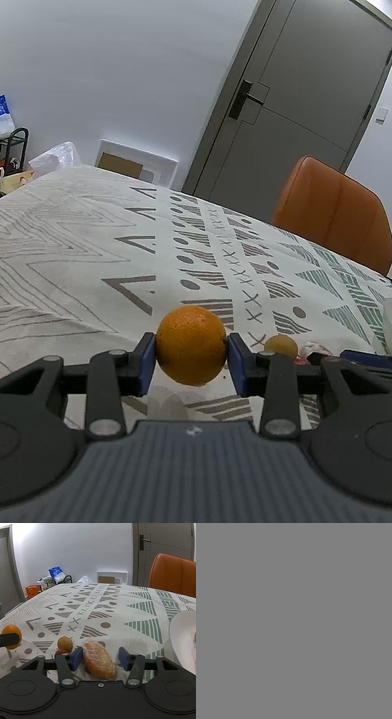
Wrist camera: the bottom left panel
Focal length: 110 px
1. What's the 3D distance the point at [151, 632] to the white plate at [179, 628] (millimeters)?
That's roughly 55 mm.
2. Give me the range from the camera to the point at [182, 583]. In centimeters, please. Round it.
I'd estimate 52 cm.
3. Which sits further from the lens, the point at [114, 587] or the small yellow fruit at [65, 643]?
The point at [114, 587] is more distant.
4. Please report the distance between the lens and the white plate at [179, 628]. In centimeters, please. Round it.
16 cm, roughly.
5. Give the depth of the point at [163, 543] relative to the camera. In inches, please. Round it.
40 in from the camera.
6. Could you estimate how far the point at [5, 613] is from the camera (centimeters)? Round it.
Depth: 187 cm.
